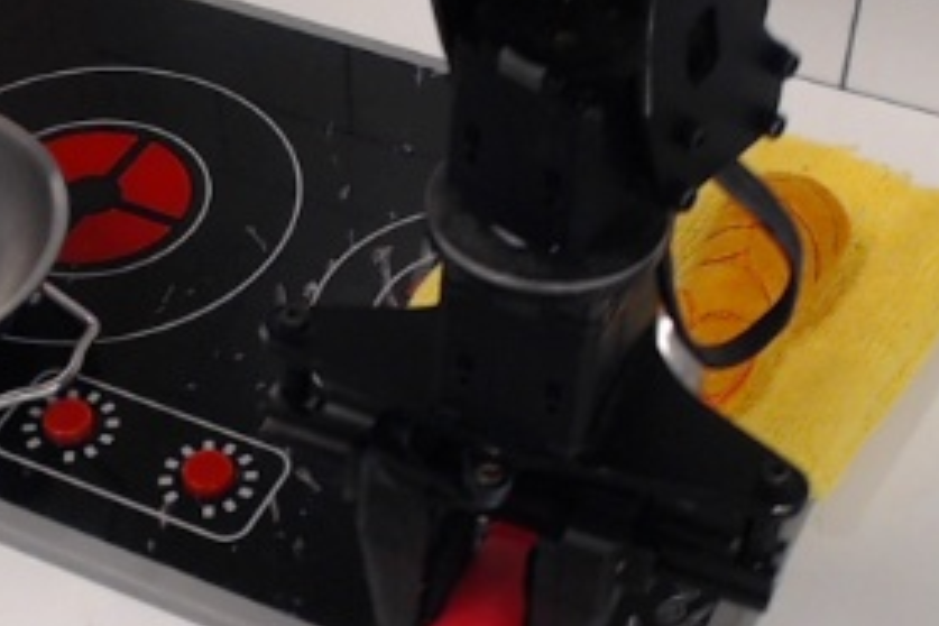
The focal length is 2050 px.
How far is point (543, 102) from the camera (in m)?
0.305
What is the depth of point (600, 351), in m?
0.338
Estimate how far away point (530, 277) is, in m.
0.321
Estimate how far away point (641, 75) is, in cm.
29.0
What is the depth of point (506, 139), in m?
0.315
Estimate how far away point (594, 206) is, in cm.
31.4
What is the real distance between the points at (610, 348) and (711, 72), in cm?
5.9
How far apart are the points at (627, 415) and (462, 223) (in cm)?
5.5
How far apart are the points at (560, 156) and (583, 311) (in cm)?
3.2
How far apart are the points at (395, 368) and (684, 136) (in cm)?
8.4
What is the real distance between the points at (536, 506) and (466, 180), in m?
0.076
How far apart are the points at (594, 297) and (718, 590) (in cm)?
7.5
